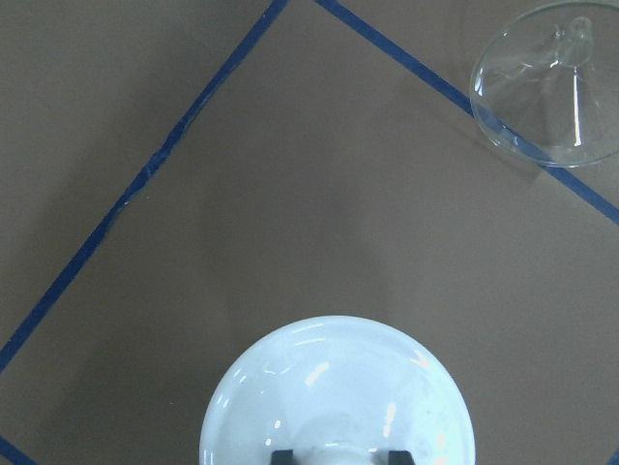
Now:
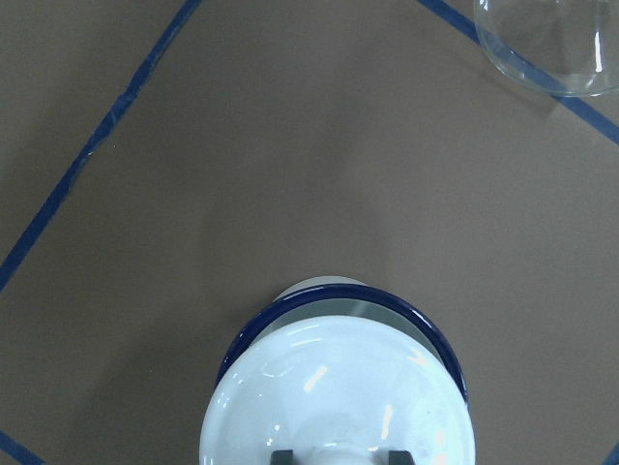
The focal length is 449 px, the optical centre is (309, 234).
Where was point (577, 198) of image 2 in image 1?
[560, 254]
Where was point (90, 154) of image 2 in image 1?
[126, 203]
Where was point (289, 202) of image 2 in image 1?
[303, 251]
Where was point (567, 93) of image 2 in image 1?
[551, 163]
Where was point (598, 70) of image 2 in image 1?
[577, 143]
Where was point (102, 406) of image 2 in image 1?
[125, 435]
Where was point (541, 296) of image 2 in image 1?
[527, 342]
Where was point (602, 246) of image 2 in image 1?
[581, 298]
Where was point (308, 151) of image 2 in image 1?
[321, 206]
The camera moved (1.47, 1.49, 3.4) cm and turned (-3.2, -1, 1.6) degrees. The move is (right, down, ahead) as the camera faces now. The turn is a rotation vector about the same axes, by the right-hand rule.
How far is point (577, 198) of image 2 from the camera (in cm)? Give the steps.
Same point in image 1: (560, 254)
Lens distortion: small
Corrected for the turn = (560, 254) rotated by (3.2, 1, -1.6) degrees = (570, 222)
Parallax in y = 222 - 198 = 24 px
Pixels from centre = 222 - 234 = -12 px
Depth = (focal length * move down - pixels from centre * move ahead) / parallax = (449 * 1.49 - (-12) * 3.4) / 24 = (669.01 - (-40.8)) / 24 = 709.81 / 24 = 29.6 cm
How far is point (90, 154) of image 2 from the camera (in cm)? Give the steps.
Same point in image 1: (126, 203)
Lens distortion: small
Corrected for the turn = (126, 203) rotated by (3.2, 1, -1.6) degrees = (133, 183)
Parallax in x = 133 - 90 = 43 px
Pixels from centre = 133 - 309 = -176 px
Depth = (focal length * move right - pixels from centre * move ahead) / parallax = (449 * 1.47 - (-176) * 3.4) / 43 = (660.03 - (-598.4)) / 43 = 1258.43 / 43 = 29.3 cm
